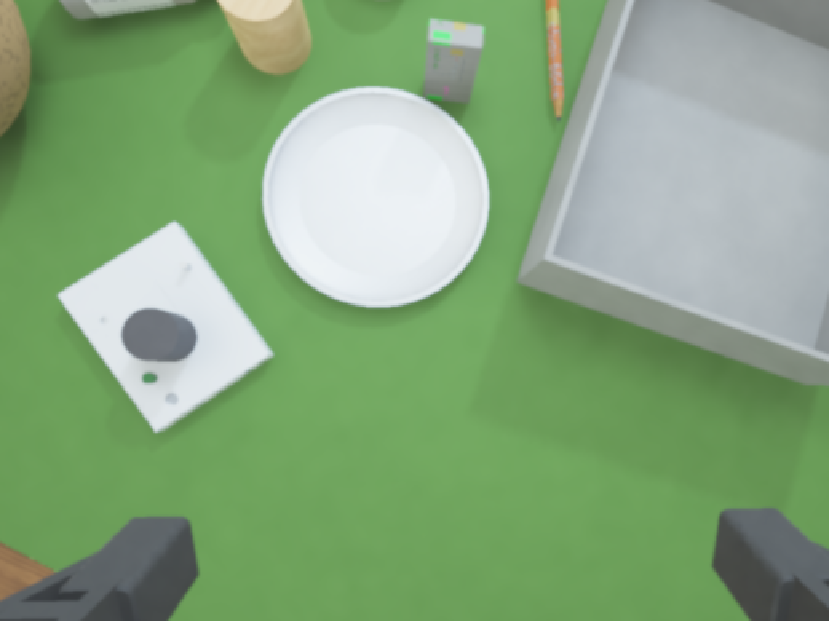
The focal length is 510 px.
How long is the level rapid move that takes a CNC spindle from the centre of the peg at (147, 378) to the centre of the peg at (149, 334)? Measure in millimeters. 31 millimeters
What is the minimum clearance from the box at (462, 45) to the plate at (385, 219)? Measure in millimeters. 7 millimeters
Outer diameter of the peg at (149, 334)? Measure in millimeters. 35 millimeters
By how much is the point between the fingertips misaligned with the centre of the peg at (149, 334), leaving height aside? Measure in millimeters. 179 millimeters
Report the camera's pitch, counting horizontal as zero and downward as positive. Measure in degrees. 83°
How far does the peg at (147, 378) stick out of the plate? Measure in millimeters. 6 millimeters
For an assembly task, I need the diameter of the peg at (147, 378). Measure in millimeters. 8 millimeters
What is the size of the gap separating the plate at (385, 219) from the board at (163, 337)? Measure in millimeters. 48 millimeters
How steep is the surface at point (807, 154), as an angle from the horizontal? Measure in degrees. 0°
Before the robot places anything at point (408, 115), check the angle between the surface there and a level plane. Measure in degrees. 21°
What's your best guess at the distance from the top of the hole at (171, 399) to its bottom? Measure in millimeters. 6 millimeters
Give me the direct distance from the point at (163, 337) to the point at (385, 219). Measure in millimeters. 173 millimeters
